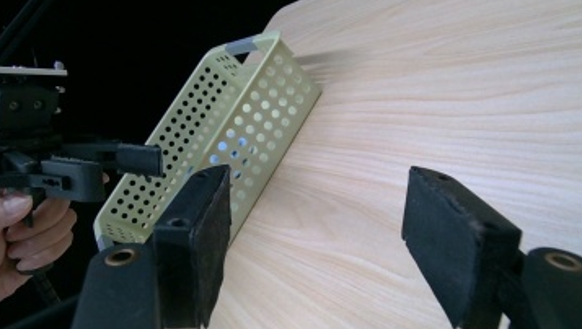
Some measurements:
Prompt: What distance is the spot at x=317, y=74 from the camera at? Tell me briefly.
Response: Somewhere near 0.435 meters.

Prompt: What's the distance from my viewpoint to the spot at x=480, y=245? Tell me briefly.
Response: Maybe 0.067 meters.

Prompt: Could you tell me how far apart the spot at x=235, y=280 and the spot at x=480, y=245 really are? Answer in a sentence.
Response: I get 0.299 meters.

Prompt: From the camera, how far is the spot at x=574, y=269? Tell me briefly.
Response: Approximately 0.062 meters.

